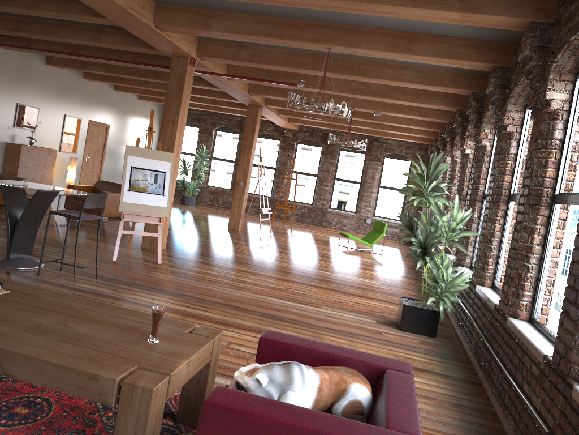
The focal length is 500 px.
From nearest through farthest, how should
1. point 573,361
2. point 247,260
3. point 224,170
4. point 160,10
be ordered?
1. point 573,361
2. point 160,10
3. point 247,260
4. point 224,170

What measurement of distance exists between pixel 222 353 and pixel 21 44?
8822 mm

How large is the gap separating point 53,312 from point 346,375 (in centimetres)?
164

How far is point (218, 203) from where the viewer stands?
686 inches

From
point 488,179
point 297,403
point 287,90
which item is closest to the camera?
point 297,403

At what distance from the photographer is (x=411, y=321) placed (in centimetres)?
568

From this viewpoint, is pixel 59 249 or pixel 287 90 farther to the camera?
pixel 287 90

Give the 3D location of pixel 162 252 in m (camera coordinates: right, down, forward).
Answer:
(-1.99, 0.92, 7.86)

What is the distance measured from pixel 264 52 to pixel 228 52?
58 cm

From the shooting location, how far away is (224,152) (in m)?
17.6

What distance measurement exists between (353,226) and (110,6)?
39.4 feet

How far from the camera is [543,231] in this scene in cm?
401

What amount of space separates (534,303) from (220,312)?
9.72 feet

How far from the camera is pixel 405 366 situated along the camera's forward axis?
2751 mm

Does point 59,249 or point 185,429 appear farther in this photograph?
point 59,249

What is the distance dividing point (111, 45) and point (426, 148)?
1077cm

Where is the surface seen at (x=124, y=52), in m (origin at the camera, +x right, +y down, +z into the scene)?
(-3.18, -2.72, 9.64)

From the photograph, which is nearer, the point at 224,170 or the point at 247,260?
the point at 247,260

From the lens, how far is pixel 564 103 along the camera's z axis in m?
3.99

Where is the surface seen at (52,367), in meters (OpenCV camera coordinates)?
(-1.02, 0.75, 2.17)

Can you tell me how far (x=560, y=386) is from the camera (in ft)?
9.24

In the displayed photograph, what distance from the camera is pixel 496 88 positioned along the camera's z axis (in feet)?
18.3

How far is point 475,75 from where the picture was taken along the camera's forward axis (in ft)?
23.0
